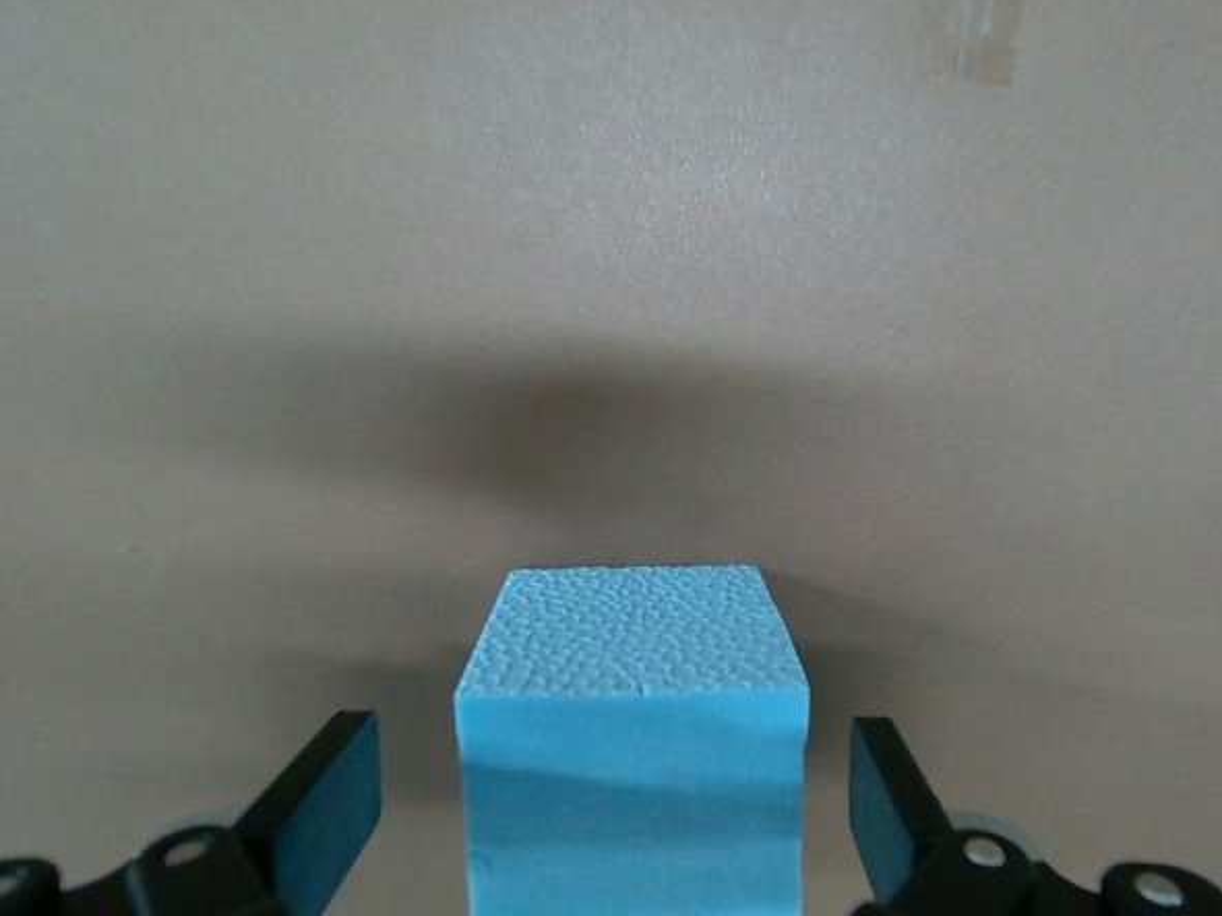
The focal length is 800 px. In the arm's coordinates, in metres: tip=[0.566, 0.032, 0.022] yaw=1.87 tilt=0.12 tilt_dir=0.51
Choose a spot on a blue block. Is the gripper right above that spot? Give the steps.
Blue block: pixel (631, 751)
Going straight down, the gripper lands at: (617, 731)
Offset right in the picture ≈ 0.004 m
Offset up in the picture ≈ 0.017 m, ignoring height (the point only appears below the landing spot because of the viewpoint)
Picture right, in the arm's axes = (cos(yaw), sin(yaw)) = (cos(1.87), sin(1.87)) = (-0.295, 0.956)
Picture up, in the arm's axes = (-sin(yaw), cos(yaw)) = (-0.956, -0.295)
Move = offset right × picture right + offset up × picture up = 0.004 × (-0.295, 0.956) + 0.017 × (-0.956, -0.295) = (-0.017, -0.001) m
Target = tip + move = (0.566, 0.032) + (-0.017, -0.001) = (0.549, 0.031) m
Length of the move = √((-0.017)² + (-0.001)²) = 0.017 m
Lined up (within 0.02 m)? 0.017 < 0.02, so yes
